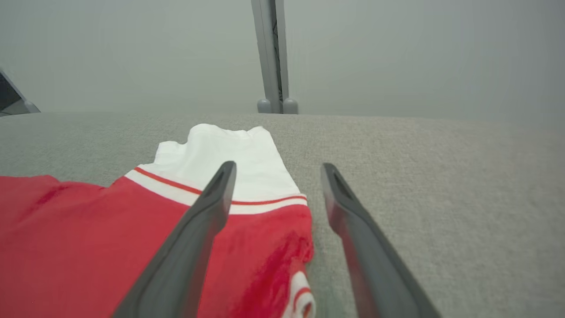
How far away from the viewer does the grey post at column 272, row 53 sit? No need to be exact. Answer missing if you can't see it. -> 510 millimetres
